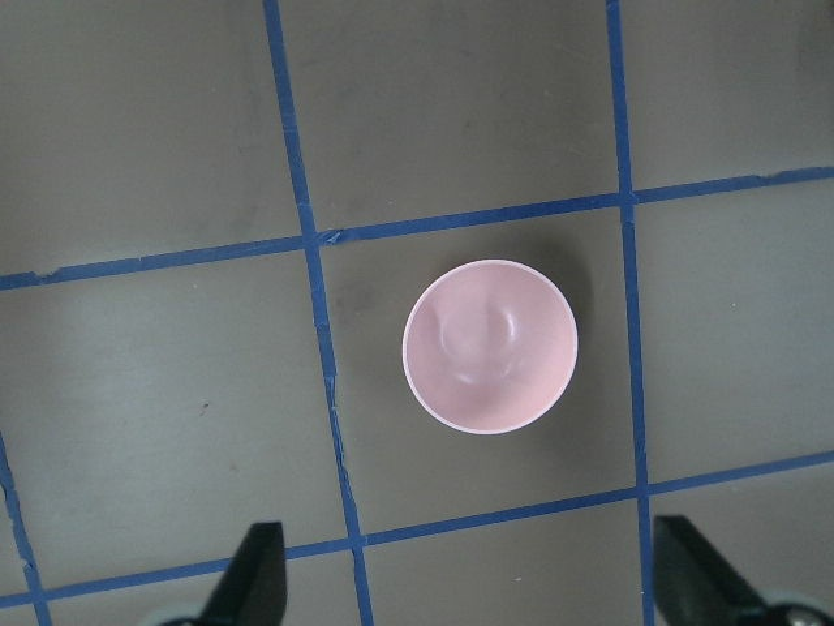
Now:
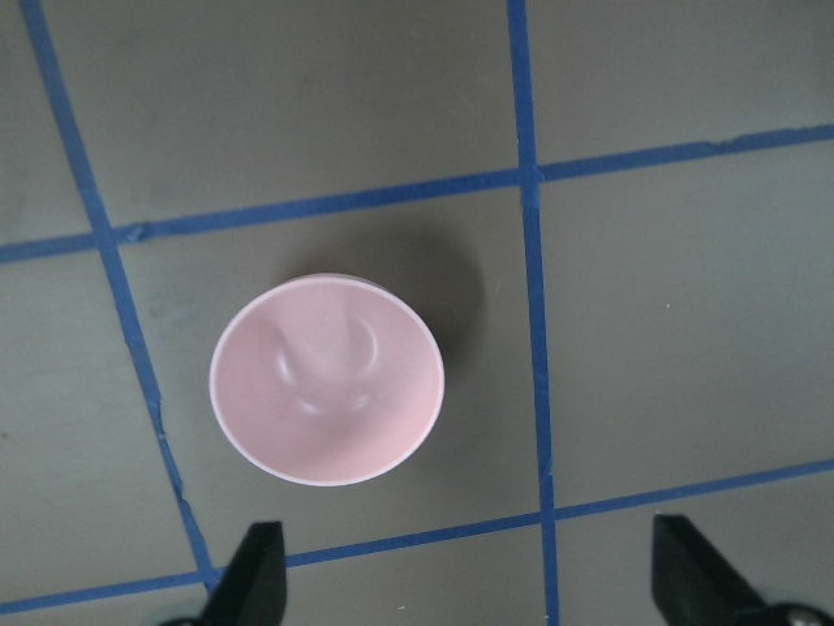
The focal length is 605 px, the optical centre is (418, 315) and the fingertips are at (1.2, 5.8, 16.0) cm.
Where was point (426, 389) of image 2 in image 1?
[558, 362]
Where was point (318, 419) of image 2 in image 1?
[466, 388]
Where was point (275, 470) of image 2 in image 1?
[445, 419]
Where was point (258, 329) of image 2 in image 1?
[430, 310]
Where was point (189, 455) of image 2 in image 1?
[352, 426]
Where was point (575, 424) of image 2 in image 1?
[663, 406]
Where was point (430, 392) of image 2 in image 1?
[562, 364]
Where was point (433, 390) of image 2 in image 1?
[565, 362]
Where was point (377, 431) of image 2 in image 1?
[511, 399]
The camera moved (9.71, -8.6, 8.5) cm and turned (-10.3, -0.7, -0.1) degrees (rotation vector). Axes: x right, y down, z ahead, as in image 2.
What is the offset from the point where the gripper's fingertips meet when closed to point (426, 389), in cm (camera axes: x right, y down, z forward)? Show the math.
In image 1: (558, 362)
Lens distortion: small
Corrected for the turn = (558, 362) rotated by (10.3, 0.7, 0.1) degrees = (566, 253)
Disparity in x = 566 − 426 = 140 px
Pixels from centre = 566 − 418 = 148 px
Depth = (focal length × move right − pixels from centre × move ahead) / disparity = (605 × 9.71 − 148 × 8.5) / 140 = (5874.55 − 1258) / 140 = 4616.55 / 140 = 33.0 cm
Right of the camera = (x − centre x) × depth / focal length = (426 − 418) × 33.0 / 605 = 0.4 cm
Down from the camera = (y − centre y) × depth / focal length = (389 − 315) × 33.0 / 605 = 4.0 cm
From the fingertips = (right, down, depth) − fingertips = (0.4, 4.0, 33.0) − (1.2, 5.8, 16.0) = (-0.8, -1.8, 17.0) cm
Would the fingertips close on that exact spot? no
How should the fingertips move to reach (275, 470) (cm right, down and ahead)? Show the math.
In image 1: (445, 419)
Lens distortion: small
Corrected for the turn = (445, 419) rotated by (10.3, 0.7, 0.1) degrees = (452, 309)
Disparity in x = 452 − 275 = 177 px
Pixels from centre = 452 − 418 = 34 px
Depth = (focal length × move right − pixels from centre × move ahead) / disparity = (605 × 9.71 − 34 × 8.5) / 177 = (5874.55 − 289) / 177 = 5585.55 / 177 = 31.6 cm
Right of the camera = (x − centre x) × depth / focal length = (275 − 418) × 31.6 / 605 = -7.5 cm
Down from the camera = (y − centre y) × depth / focal length = (470 − 315) × 31.6 / 605 = 8.1 cm
From the fingertips = (right, down, depth) − fingertips = (-7.5, 8.1, 31.6) − (1.2, 5.8, 16.0) = (-8.7, 2.3, 15.6) cm
Would the fingertips close on that exact spot? no
